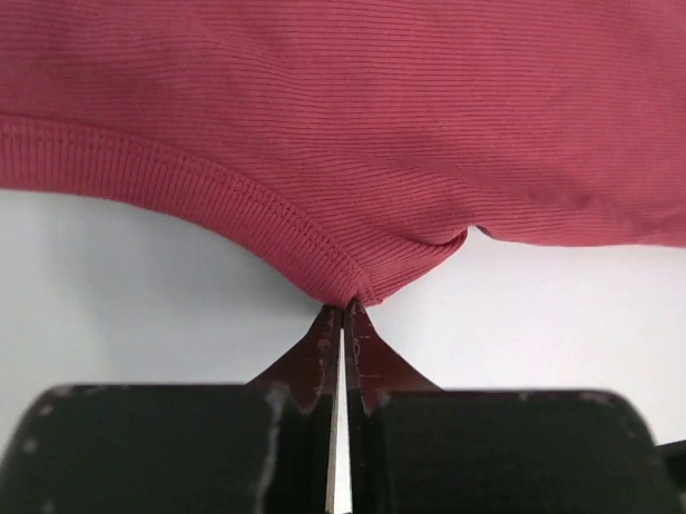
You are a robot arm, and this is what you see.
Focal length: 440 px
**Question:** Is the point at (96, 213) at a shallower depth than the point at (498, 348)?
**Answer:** yes

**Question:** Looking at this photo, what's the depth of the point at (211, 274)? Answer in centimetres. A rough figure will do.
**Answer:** 14

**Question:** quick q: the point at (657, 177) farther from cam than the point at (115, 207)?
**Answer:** yes

